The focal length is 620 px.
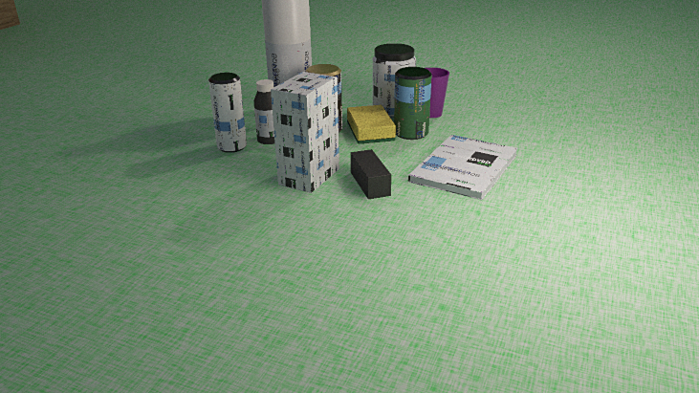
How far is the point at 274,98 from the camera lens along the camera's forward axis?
92.9 cm

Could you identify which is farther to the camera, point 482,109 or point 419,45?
point 419,45

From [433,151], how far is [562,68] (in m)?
0.62

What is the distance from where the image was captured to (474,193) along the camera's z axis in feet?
3.14

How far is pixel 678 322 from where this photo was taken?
0.70 metres

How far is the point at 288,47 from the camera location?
3.818 feet

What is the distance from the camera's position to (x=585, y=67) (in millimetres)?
1513

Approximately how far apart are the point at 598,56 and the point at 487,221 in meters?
0.91

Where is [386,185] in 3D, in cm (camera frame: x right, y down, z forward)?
(5.8, -1.6, 95.8)

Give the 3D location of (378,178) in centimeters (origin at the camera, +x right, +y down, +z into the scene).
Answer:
(4.4, -2.8, 94.7)

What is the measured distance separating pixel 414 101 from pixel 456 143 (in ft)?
0.35

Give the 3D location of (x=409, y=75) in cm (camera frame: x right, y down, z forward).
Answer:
(10.7, -21.6, 110.0)

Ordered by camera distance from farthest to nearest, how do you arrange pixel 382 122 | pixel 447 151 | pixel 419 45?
1. pixel 419 45
2. pixel 382 122
3. pixel 447 151

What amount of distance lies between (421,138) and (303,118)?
30.8 centimetres

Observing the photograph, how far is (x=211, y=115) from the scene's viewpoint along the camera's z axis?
1272mm

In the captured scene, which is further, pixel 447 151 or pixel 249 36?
pixel 249 36

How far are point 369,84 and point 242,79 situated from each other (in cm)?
30.1

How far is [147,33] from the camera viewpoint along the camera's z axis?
6.024 ft

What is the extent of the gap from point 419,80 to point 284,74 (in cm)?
26.8

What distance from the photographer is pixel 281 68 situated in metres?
1.19

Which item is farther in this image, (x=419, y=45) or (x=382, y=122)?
(x=419, y=45)

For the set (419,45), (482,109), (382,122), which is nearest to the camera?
(382,122)

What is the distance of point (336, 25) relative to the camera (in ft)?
6.23
